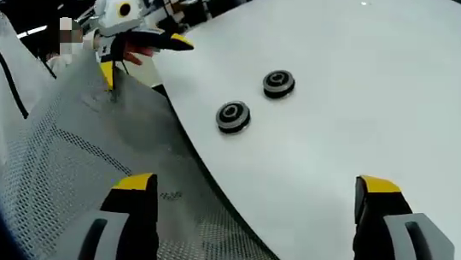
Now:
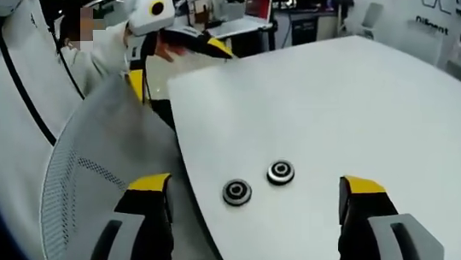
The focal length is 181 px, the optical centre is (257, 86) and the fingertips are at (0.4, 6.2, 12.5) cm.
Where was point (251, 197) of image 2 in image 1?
[249, 117]
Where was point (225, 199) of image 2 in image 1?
[220, 126]
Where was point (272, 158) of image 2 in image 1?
[266, 74]
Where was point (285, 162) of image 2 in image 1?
[281, 72]
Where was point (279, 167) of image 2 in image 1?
[275, 76]
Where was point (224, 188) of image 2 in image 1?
[217, 115]
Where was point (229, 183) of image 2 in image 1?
[222, 108]
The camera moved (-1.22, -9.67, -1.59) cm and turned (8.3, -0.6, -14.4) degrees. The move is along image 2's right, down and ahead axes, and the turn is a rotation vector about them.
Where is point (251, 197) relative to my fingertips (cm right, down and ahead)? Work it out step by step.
Match in image 1: (249, 117)
Lens distortion: too large to triangulate
Estimated depth ~ 23.9 cm
Right of the camera ~ -0.8 cm
Down from the camera ~ 16.9 cm
From the fingertips = (right, down, depth) - fingertips = (-0.8, 16.9, 23.9) - (0.4, 6.2, 12.5) = (-1.2, 10.7, 11.4) cm
If I closed now, would that point be between the fingertips? no
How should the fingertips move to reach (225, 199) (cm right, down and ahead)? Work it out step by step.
Match in image 1: (220, 126)
Lens distortion: too large to triangulate
Estimated depth ~ 23.0 cm
Right of the camera ~ -4.6 cm
Down from the camera ~ 16.8 cm
From the fingertips = (right, down, depth) - fingertips = (-4.6, 16.8, 23.0) - (0.4, 6.2, 12.5) = (-5.0, 10.6, 10.5) cm
If I closed now, would that point be between the fingertips? no
